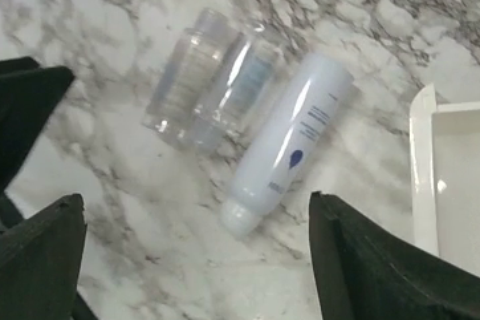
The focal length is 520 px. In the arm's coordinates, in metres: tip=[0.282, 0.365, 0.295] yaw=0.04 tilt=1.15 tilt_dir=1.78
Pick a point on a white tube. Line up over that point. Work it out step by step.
White tube: at (272, 162)
Spot straight below the gripper: (339, 246)
Offset right in the image ≈ -0.041 m
Offset up in the image ≈ 0.063 m
Image right, in the arm's axes = (cos(yaw), sin(yaw)) = (cos(0.04), sin(0.04)) = (0.999, 0.040)
Image up, in the arm's axes = (-sin(yaw), cos(yaw)) = (-0.040, 0.999)
Move = offset right × image right + offset up × image up = -0.041 × (0.999, 0.040) + 0.063 × (-0.040, 0.999) = (-0.043, 0.061) m
New position = tip + move = (0.282, 0.365) + (-0.043, 0.061) = (0.239, 0.426) m
Distance to move = √((-0.043)² + 0.061²) = 0.075 m
Lined up to begin with (within 0.02 m)? 0.075 ≥ 0.02, so no
